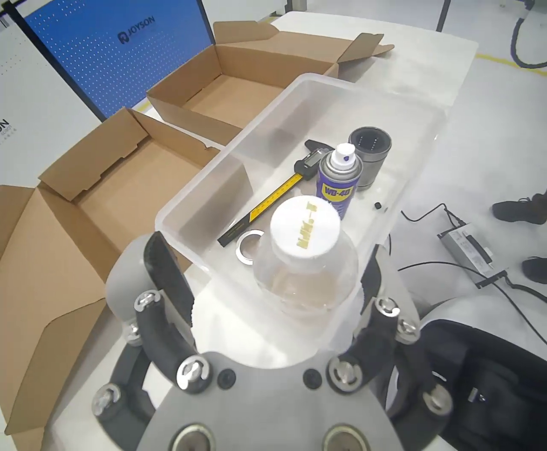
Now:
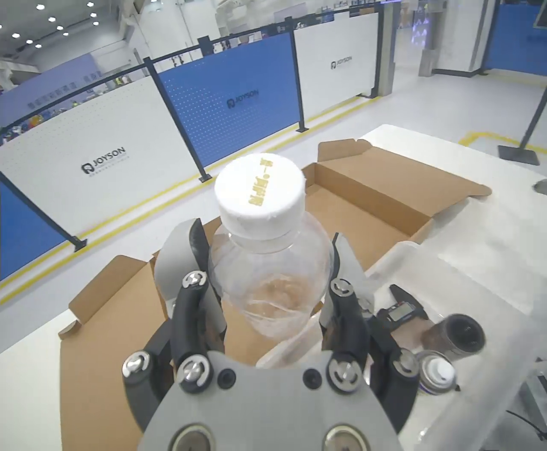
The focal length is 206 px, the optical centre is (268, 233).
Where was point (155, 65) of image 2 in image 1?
[20, 9]
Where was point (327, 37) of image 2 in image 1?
out of view
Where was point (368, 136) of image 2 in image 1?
[275, 23]
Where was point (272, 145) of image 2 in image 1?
hidden
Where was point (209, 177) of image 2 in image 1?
hidden
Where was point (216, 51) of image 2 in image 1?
out of view
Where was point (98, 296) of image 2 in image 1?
out of view
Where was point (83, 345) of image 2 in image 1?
out of view
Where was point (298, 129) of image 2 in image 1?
hidden
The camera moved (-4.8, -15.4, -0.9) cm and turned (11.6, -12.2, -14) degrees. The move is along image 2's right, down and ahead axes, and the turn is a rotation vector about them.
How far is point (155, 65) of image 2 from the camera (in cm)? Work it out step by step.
Same point in image 1: (20, 9)
Lens distortion: too large to triangulate
Estimated depth ≈ 169.8 cm
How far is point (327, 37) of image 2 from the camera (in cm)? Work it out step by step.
Same point in image 1: out of view, so can't triangulate
Estimated depth ≈ 217.7 cm
